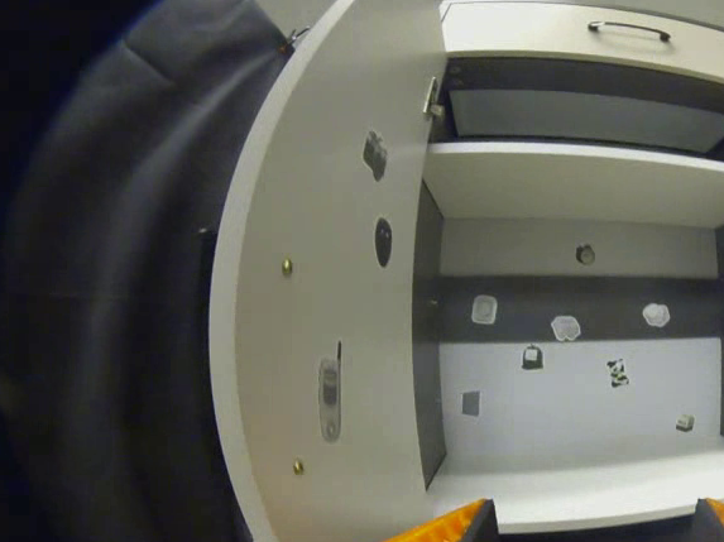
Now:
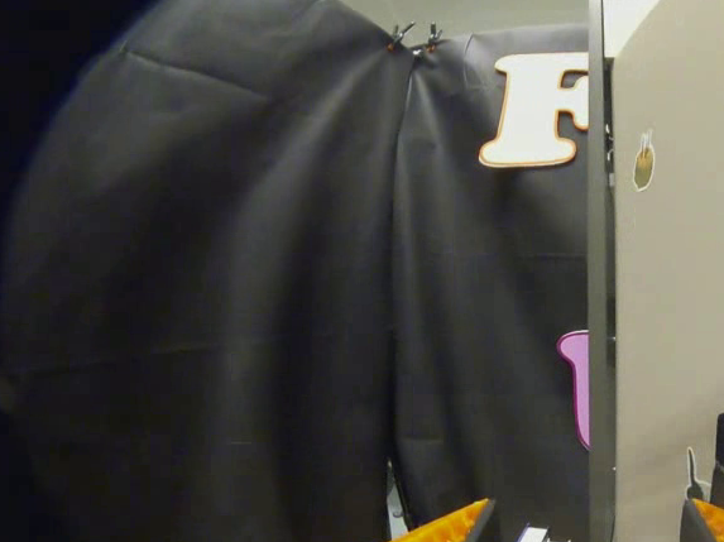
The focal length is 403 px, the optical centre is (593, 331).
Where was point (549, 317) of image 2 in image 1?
hidden
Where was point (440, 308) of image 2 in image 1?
hidden
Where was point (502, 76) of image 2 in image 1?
hidden
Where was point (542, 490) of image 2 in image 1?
hidden
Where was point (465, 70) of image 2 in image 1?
hidden
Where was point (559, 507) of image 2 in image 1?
hidden
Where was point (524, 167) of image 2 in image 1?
hidden
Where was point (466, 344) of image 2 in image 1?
hidden
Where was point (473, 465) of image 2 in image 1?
hidden
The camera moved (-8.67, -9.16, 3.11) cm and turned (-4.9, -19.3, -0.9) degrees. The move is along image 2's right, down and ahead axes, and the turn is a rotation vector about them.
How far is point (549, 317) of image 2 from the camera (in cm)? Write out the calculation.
Same point in image 1: hidden, so can't triangulate
Estimated depth ≈ 70.4 cm
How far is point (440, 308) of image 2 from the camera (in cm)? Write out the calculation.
Same point in image 1: hidden, so can't triangulate
Estimated depth ≈ 69.5 cm
